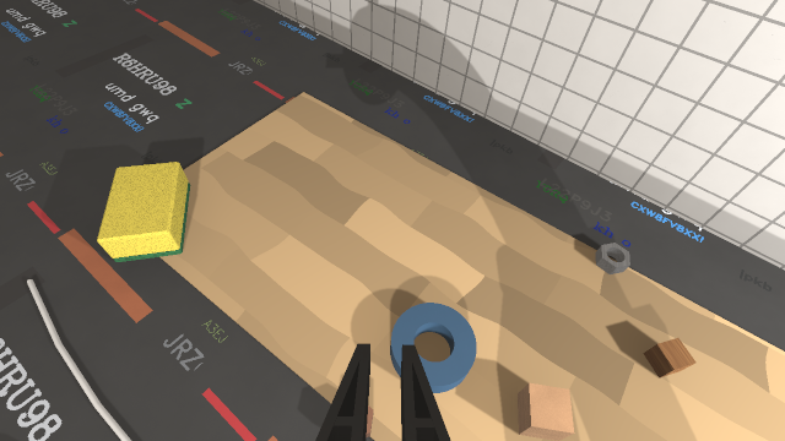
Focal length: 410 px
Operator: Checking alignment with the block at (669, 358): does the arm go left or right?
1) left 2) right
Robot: 2
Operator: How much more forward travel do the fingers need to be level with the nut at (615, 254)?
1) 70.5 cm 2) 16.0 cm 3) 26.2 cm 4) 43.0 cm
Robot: 3
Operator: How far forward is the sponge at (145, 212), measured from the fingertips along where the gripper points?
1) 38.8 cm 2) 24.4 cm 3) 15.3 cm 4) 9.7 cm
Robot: 2
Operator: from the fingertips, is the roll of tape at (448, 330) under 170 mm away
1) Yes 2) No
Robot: 2
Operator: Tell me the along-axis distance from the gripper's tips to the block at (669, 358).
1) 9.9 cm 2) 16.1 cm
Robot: 2
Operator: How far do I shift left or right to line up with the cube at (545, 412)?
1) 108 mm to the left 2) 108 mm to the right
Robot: 2
